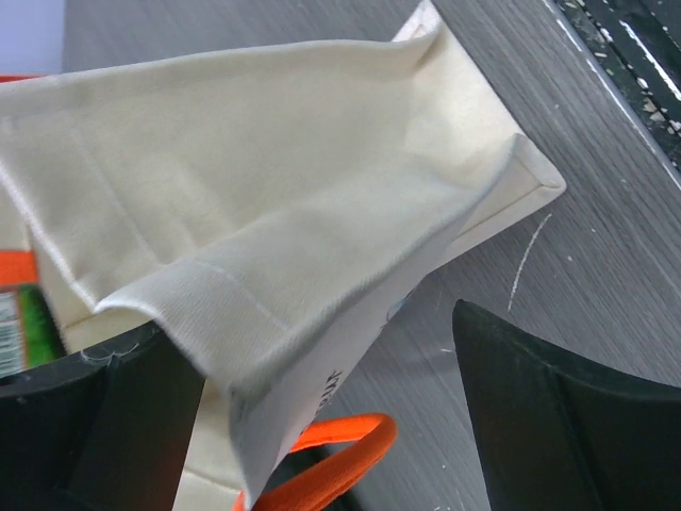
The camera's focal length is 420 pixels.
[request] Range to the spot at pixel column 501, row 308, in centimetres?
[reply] ~30.7cm
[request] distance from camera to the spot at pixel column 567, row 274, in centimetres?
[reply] ~26.6cm
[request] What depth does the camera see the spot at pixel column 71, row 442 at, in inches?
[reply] ~2.7in
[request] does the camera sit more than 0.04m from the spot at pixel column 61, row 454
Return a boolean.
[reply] true
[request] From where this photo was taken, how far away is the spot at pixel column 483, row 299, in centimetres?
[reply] ~31.5cm
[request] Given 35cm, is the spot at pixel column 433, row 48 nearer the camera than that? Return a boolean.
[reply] true
